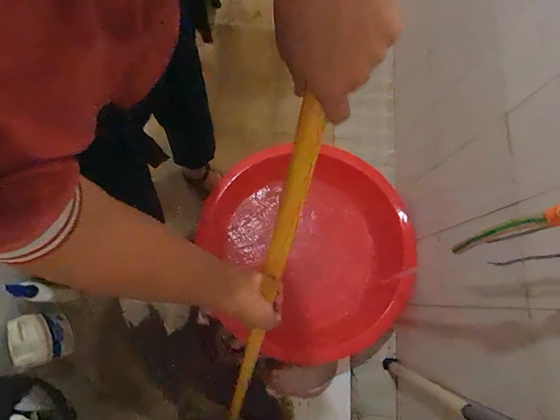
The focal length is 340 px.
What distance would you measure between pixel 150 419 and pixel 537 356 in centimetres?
104.9

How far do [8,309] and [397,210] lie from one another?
1.220 metres

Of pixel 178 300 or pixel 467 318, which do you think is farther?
pixel 178 300

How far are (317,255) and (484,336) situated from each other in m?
0.598

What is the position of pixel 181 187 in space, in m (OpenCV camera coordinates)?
(-0.372, -0.082, 1.257)

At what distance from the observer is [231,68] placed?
1.536 meters

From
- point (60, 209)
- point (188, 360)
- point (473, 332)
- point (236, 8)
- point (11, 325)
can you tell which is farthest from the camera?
point (236, 8)

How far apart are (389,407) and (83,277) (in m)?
1.083

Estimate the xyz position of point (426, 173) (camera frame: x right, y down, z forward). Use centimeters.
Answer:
(54.8, -13.5, 126.5)

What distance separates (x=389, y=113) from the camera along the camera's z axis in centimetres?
140.8

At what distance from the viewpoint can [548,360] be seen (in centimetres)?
57.9

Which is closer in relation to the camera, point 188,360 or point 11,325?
point 11,325

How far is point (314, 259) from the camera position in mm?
1257

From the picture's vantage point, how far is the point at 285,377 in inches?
46.60

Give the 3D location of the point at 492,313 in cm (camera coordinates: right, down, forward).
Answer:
(47.9, 23.3, 76.9)

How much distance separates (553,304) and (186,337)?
104.2cm

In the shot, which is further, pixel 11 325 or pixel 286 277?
pixel 286 277

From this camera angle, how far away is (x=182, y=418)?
1.072 metres

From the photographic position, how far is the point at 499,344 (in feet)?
2.337

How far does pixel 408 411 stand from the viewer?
1.011m

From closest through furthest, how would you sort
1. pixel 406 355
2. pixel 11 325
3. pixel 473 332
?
pixel 473 332, pixel 11 325, pixel 406 355

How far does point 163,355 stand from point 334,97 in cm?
115.5

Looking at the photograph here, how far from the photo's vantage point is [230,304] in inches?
47.54
